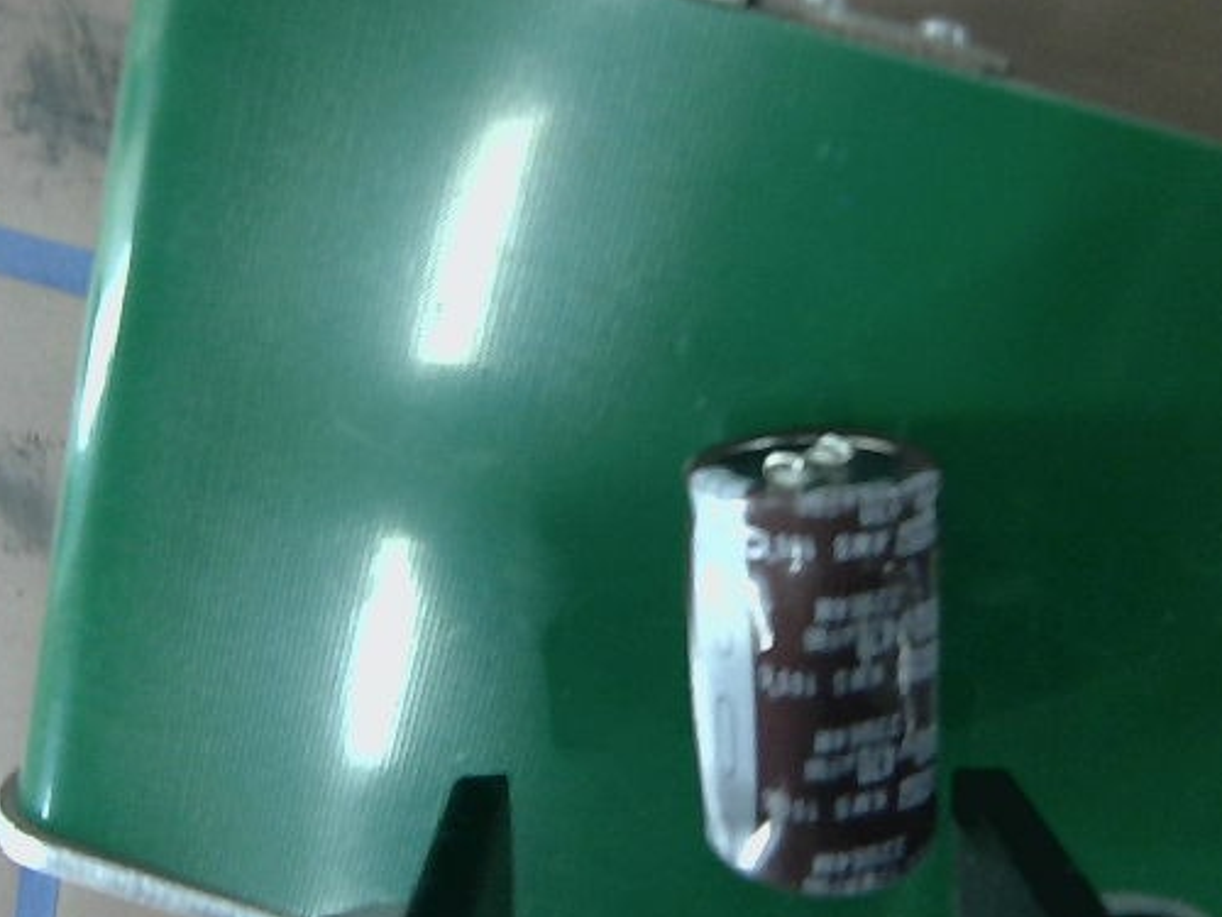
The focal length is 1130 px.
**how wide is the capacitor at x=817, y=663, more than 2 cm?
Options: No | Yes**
Yes

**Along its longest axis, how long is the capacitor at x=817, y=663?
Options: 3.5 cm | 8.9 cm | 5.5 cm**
5.5 cm

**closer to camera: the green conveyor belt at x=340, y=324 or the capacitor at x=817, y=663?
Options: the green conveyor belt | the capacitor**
the capacitor

